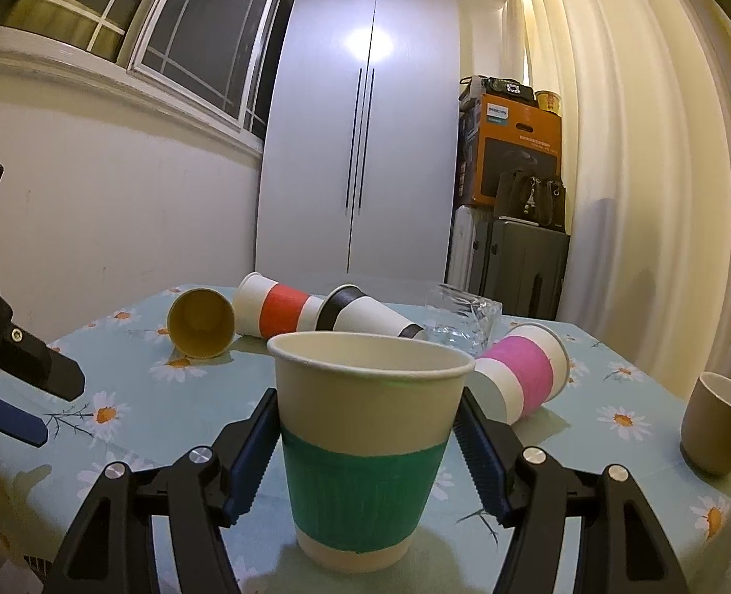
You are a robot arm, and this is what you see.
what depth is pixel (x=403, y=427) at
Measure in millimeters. 81 millimeters.
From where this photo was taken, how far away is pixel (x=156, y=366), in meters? 0.247 meters.
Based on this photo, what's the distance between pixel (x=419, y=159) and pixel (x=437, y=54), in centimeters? 69.0 centimeters.
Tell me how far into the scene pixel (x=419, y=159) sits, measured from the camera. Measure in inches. 58.2 inches.
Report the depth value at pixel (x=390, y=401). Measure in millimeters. 78 millimeters.
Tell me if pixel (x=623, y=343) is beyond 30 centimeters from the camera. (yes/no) Yes.
